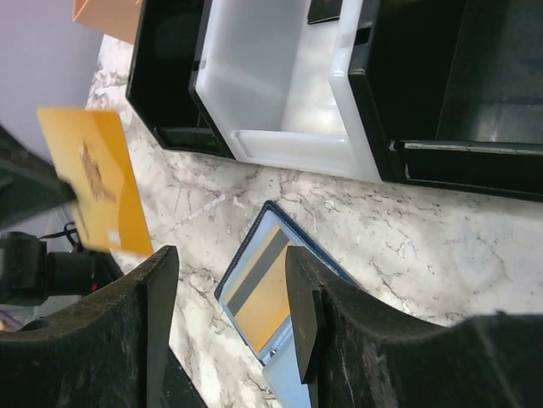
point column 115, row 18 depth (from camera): 44.9 cm.
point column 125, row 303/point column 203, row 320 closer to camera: Point column 125, row 303.
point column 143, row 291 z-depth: 9.6 cm.
